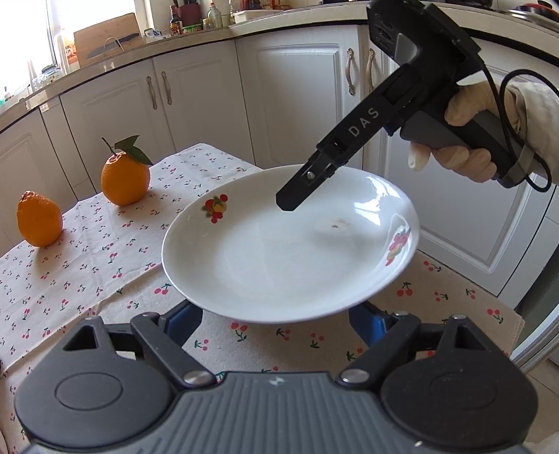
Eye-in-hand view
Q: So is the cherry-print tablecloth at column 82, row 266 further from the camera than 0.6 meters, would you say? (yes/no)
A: no
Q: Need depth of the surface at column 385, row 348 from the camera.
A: Depth: 0.071 meters.
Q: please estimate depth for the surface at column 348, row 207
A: Roughly 0.210 meters from the viewpoint.
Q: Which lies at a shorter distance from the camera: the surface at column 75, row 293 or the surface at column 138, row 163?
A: The surface at column 75, row 293 is in front.
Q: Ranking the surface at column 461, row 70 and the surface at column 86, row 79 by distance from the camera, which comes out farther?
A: Farther: the surface at column 86, row 79
